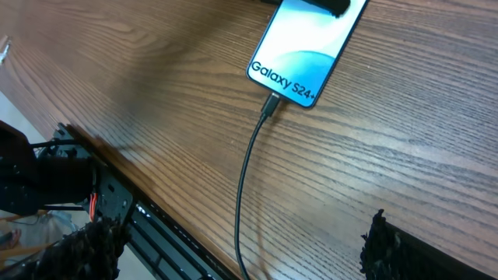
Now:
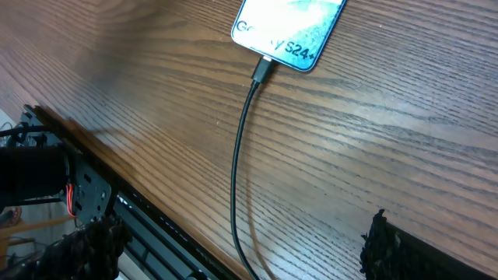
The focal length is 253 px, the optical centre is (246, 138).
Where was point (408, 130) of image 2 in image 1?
[393, 150]
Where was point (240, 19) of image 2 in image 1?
[254, 60]
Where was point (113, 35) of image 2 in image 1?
[145, 67]
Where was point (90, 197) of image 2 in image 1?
[112, 206]
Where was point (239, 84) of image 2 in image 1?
[252, 110]
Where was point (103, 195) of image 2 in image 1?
[124, 204]
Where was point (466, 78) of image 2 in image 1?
[436, 109]
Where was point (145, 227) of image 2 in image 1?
[161, 234]
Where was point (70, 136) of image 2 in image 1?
[97, 151]
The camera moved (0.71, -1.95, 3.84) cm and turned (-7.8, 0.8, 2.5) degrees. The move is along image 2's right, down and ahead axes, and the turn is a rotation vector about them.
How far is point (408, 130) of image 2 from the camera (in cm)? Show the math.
Match in image 1: (393, 150)
Lens distortion: small
Corrected for the turn = (393, 150) rotated by (7.8, -0.8, -2.5) degrees = (389, 109)
Disparity in y = 109 - 130 = -21 px
Pixels from centre = 109 - 138 = -29 px
Depth = (focal length * move down - pixels from centre * move ahead) / disparity = (253 * (-1.95) - (-29) * 3.84) / (-21) = (-493.35 - (-111.36)) / (-21) = -381.99 / (-21) = 18.2 cm
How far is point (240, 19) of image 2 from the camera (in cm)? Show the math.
Match in image 1: (254, 60)
Lens distortion: small
Corrected for the turn = (254, 60) rotated by (7.8, -0.8, -2.5) degrees = (246, 20)
Disparity in x = 246 - 240 = 6 px, too small to triangulate
Depth ≈ 23.6 cm
